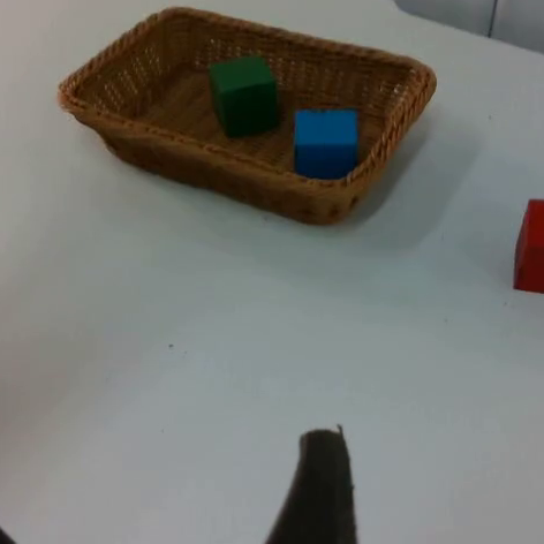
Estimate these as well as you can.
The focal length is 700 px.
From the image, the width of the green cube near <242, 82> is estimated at 2.2 inches.
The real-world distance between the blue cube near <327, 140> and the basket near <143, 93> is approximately 8.9 inches.
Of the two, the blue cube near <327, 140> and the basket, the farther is the basket.
